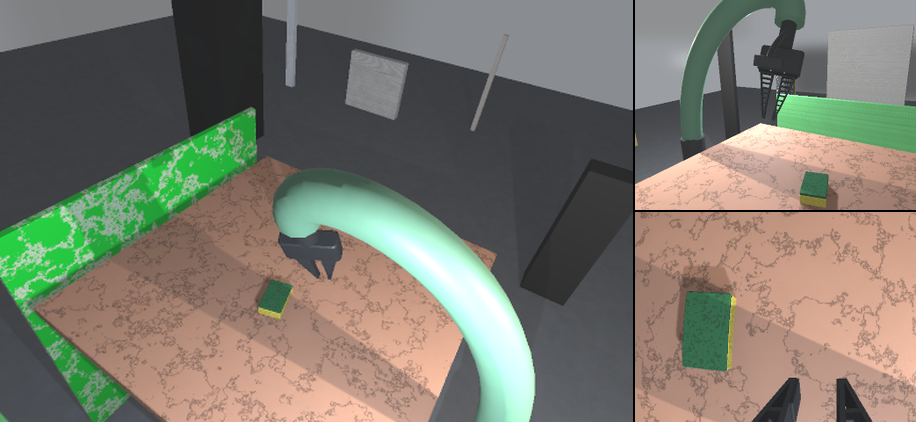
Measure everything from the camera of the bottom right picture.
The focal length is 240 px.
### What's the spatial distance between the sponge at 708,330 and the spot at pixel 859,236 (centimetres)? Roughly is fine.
23 centimetres.

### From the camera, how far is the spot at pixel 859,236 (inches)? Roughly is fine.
12 inches.

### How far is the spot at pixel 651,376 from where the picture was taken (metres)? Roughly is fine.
0.30 metres.

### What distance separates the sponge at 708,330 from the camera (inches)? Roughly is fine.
11 inches.

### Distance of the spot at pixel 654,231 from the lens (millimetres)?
319 millimetres.

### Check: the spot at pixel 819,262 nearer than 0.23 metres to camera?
No.

